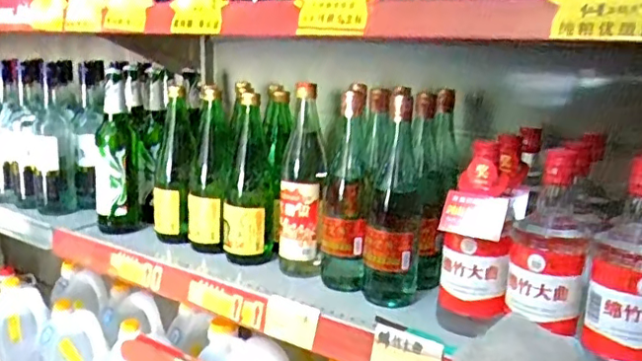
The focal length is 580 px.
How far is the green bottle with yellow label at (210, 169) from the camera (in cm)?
85.1
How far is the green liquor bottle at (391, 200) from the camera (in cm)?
71.7
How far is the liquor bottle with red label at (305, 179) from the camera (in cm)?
79.0
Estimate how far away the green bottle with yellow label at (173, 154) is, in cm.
89.7
